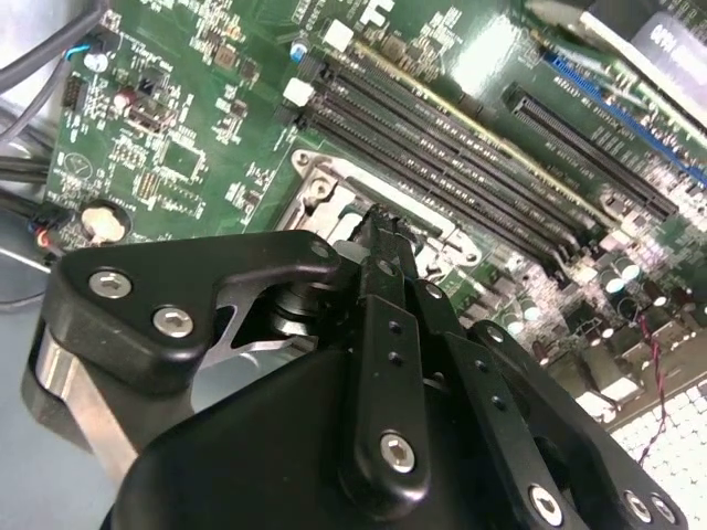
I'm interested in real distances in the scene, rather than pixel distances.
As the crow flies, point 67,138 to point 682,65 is 21.9 cm.
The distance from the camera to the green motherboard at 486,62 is 16.4 cm.
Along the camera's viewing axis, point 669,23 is 9.4 cm out.
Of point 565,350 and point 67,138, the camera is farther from point 565,350.
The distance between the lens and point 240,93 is 17.5 cm.
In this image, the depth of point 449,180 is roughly 18.9 cm.
